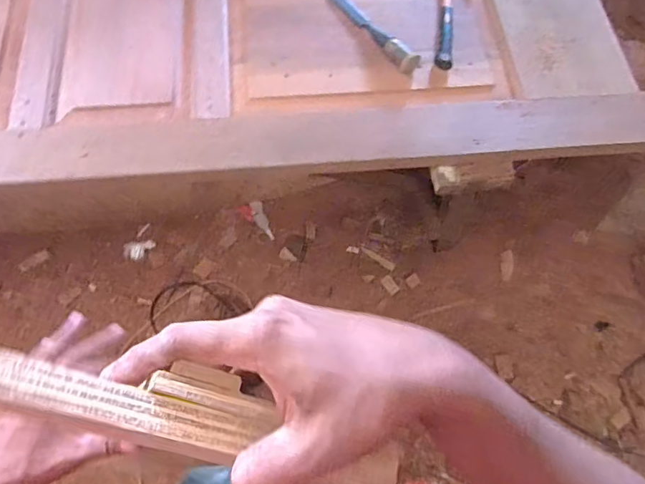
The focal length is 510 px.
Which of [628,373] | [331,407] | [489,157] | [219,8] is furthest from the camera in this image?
[628,373]

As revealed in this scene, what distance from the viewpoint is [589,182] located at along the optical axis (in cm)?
164.0

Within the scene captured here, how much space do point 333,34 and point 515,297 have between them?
108.5 centimetres

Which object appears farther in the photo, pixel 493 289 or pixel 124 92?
pixel 493 289

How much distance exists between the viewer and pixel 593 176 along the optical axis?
64.38 inches

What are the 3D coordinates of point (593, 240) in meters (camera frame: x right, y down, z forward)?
(0.870, -0.005, 1.665)

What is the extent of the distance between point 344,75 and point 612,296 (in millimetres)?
1231

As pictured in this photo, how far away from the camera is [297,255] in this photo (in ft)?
5.58

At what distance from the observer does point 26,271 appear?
1.61 meters

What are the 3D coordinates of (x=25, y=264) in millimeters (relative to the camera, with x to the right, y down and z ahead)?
(-960, 72, 1612)

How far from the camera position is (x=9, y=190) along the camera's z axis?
1.56 metres

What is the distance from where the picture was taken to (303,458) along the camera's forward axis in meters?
0.22

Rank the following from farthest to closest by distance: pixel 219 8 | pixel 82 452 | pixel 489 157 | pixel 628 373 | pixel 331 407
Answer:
pixel 628 373
pixel 219 8
pixel 489 157
pixel 82 452
pixel 331 407

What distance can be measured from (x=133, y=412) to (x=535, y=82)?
929 mm

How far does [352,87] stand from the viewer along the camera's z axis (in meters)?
0.92

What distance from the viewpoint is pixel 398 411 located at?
0.774ft

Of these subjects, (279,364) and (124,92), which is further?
(124,92)

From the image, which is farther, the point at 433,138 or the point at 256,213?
the point at 256,213

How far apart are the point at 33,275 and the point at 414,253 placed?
1.24m

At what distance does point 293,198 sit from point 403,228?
1.239 ft

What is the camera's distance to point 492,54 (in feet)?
3.17

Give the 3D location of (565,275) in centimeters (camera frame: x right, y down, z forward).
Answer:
(77.5, 10.4, 165.0)

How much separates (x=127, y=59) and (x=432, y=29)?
0.58 metres
